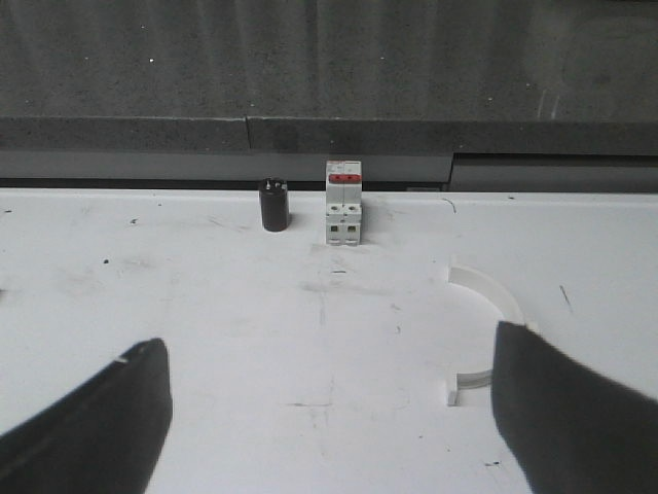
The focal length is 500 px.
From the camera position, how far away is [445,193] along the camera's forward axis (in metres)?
0.590

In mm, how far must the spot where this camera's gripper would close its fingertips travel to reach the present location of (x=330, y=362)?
309

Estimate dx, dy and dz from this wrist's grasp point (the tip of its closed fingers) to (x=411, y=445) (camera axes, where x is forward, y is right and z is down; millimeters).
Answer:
(247, 58, 118)

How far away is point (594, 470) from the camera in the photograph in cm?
7.9

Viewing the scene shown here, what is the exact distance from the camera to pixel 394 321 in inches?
17.68

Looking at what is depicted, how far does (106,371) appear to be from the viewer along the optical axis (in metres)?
0.098

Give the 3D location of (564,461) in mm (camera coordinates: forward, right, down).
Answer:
(89, 41, 39)

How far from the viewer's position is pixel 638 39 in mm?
696

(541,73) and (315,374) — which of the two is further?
(541,73)

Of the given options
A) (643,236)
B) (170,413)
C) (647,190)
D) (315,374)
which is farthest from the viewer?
(647,190)

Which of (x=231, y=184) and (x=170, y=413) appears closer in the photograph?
(x=170, y=413)

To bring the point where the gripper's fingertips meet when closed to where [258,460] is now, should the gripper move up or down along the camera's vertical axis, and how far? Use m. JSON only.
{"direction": "down", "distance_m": 0.125}

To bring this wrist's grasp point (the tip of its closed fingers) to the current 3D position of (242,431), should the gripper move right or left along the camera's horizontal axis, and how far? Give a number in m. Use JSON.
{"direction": "left", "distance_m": 0.064}

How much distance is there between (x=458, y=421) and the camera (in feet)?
1.237

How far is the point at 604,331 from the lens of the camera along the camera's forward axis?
43.9 cm

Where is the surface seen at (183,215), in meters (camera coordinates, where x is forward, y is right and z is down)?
(0.565, -0.158, -0.022)

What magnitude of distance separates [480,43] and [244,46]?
0.318 metres

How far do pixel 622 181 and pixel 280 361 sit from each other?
1.462ft

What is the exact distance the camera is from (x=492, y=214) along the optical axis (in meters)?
0.561

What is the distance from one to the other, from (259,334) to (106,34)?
52.9cm

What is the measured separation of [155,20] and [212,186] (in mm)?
329

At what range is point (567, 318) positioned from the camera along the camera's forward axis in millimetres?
450

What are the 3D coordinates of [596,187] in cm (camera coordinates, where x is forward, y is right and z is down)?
(59.4, 31.5, -5.5)

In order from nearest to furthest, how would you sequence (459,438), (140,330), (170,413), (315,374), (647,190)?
(170,413), (459,438), (315,374), (140,330), (647,190)

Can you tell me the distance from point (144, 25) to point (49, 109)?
0.267 metres

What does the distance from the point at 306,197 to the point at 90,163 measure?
0.254 m

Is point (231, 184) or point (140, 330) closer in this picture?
point (140, 330)
